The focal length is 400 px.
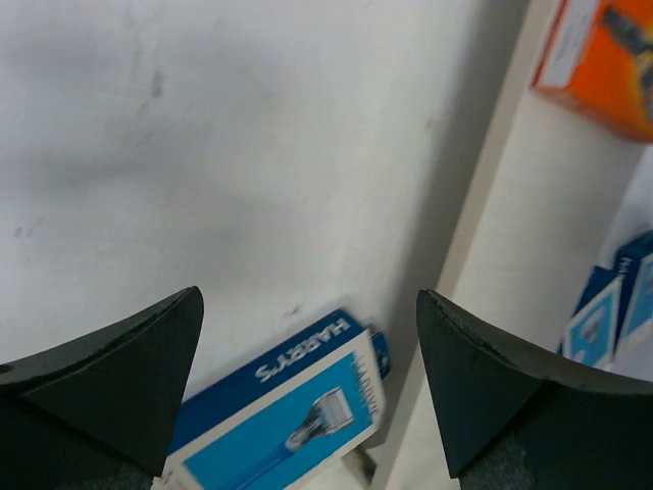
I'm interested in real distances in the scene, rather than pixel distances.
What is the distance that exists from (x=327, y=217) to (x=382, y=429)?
201mm

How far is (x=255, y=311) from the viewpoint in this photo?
277mm

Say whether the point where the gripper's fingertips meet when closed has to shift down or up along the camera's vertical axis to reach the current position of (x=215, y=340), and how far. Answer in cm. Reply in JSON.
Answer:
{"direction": "down", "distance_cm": 4.4}

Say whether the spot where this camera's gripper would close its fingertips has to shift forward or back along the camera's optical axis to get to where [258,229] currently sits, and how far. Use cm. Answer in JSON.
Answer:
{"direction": "forward", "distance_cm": 10.6}

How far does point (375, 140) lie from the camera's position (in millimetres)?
278

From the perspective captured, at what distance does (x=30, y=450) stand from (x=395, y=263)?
0.950 feet

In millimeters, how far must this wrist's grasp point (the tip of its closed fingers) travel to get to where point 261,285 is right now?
128

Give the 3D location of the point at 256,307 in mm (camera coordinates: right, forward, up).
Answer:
(-47, 276, -40)

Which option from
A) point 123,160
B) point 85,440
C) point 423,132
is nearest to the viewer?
point 85,440

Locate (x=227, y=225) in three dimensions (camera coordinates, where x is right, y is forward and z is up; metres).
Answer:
(-0.059, 0.244, 0.015)

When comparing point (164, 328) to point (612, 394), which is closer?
point (612, 394)

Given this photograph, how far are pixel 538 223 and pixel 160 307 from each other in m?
0.283

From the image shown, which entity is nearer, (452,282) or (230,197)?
(230,197)

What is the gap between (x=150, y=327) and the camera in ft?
0.339

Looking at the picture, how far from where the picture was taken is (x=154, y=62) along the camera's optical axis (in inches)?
7.64

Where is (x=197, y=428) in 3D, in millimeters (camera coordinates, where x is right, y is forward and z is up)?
(-81, 253, -113)

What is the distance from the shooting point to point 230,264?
254 millimetres

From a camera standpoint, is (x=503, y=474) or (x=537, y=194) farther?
(x=537, y=194)

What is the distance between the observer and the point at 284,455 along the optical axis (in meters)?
0.296

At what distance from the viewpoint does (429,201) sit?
0.327m

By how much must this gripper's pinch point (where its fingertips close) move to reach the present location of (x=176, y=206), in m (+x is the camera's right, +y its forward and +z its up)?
(-0.078, 0.075, 0.041)

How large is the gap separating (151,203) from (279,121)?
0.284ft

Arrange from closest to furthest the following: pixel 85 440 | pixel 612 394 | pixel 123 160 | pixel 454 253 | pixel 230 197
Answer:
pixel 612 394, pixel 85 440, pixel 123 160, pixel 230 197, pixel 454 253

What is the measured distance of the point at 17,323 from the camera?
20.3 centimetres

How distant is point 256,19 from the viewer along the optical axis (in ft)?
0.692

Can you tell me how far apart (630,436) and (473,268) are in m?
0.240

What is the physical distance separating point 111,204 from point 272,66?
115 mm
